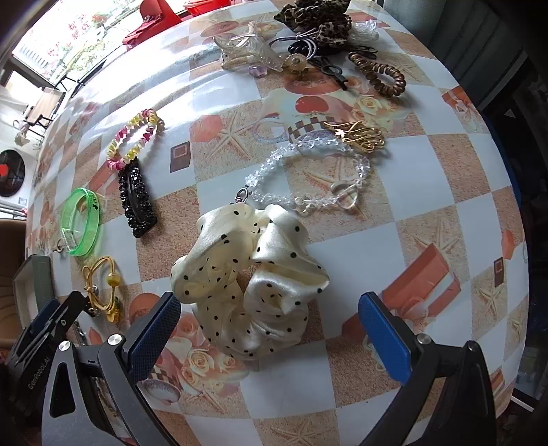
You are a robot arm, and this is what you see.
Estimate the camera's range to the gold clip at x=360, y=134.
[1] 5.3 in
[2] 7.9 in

1

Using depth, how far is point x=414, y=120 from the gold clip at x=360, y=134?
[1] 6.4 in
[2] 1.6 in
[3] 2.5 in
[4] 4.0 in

3

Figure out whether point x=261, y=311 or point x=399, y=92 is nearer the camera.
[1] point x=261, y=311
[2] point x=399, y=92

1

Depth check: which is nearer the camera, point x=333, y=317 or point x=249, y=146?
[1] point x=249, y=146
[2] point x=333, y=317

2

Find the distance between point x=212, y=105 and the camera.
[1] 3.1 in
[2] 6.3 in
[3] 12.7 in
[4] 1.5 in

2

